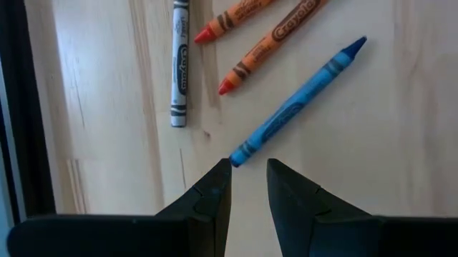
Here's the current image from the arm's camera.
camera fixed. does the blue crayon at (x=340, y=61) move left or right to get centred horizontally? left
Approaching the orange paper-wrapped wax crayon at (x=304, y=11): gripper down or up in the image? up
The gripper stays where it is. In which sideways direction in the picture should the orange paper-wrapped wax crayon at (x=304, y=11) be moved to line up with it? left
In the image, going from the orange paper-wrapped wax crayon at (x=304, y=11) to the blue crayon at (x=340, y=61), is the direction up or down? down
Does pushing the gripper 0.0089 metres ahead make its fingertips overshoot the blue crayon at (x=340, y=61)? no
